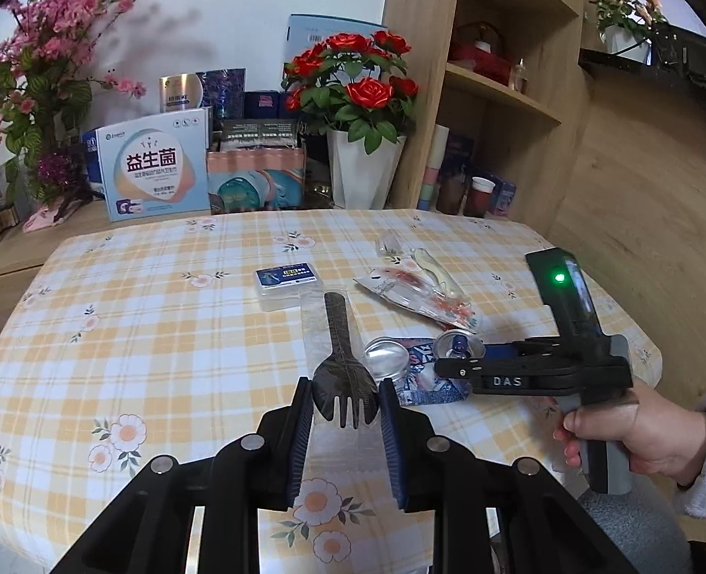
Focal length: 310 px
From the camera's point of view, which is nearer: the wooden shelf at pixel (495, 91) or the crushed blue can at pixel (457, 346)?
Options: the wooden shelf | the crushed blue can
the crushed blue can
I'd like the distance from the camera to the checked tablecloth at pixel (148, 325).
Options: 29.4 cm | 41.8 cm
29.4 cm
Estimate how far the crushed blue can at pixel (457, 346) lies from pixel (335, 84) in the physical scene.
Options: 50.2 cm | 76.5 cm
50.2 cm
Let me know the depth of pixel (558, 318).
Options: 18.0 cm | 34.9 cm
18.0 cm
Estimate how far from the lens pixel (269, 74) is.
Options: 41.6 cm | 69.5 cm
69.5 cm
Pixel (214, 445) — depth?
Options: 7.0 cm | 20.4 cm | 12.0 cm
20.4 cm
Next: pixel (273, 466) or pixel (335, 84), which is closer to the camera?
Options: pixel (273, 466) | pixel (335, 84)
pixel (273, 466)
